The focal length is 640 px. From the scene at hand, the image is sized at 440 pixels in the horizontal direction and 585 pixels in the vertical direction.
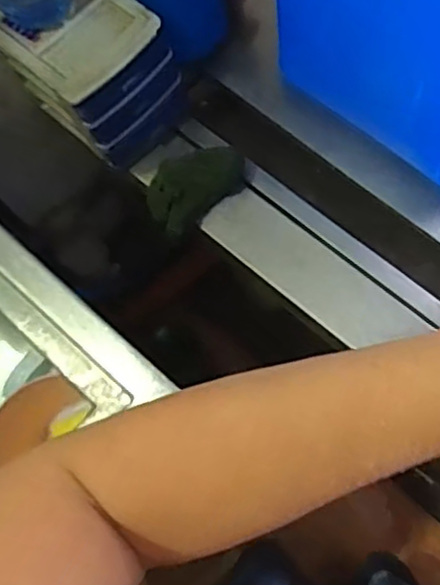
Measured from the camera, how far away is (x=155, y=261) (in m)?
1.261

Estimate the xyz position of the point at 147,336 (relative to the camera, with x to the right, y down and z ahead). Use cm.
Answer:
(-11.6, 7.0, 111.9)

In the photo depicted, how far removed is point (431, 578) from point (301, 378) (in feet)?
3.935

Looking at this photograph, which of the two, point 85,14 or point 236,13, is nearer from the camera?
point 85,14

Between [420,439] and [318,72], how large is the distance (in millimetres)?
590

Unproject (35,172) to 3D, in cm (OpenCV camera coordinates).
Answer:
(-27.3, -18.5, 101.6)

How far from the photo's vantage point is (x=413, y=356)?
275 millimetres

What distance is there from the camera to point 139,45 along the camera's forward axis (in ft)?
2.329

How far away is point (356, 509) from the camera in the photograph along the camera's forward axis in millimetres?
1294

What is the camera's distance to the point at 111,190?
1144 mm

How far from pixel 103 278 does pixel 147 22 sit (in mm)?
595

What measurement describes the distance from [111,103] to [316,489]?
22.38 inches

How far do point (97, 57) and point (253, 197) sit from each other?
0.240 meters

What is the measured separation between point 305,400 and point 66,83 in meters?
0.549

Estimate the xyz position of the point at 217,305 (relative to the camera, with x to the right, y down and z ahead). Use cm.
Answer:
(0.1, 2.1, 130.5)

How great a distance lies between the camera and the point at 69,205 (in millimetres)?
1109

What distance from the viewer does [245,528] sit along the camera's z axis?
281mm

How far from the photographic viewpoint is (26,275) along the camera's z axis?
1.759 ft

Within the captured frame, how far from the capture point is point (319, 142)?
0.815 metres
